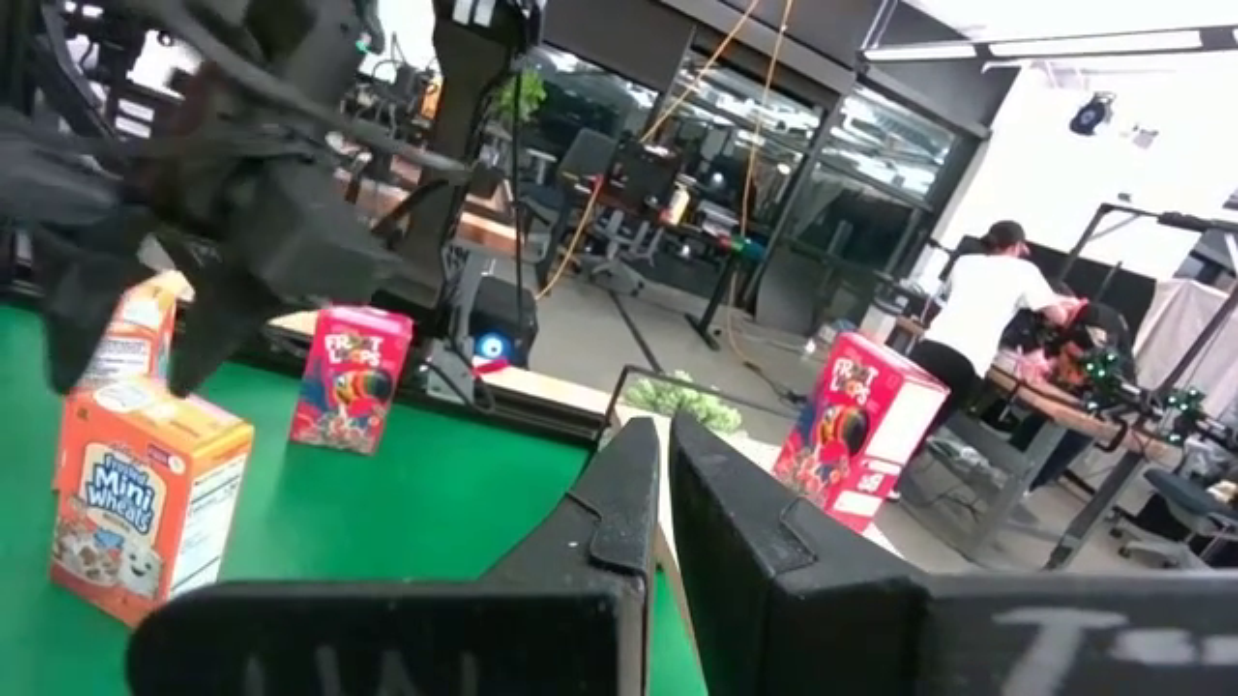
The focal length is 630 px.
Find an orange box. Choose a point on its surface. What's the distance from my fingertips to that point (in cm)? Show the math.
Where the fingertips would meet: pixel (677, 453), depth ≈ 10.9 cm
Orange box: pixel (151, 455), depth ≈ 30.9 cm
Ahead = object depth − fingertip depth = 30.9 − 10.9 = 20.0 cm
Right of the fingertips ≈ -24.1 cm
Down from the fingertips ≈ 3.6 cm
Straight-line distance = √(ahead² + right² + down²) = √(20.0² + (-24.1)² + 3.6²) = 31.5 cm
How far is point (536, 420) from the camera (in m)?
0.720
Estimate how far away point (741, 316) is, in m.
5.021
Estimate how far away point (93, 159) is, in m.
0.238
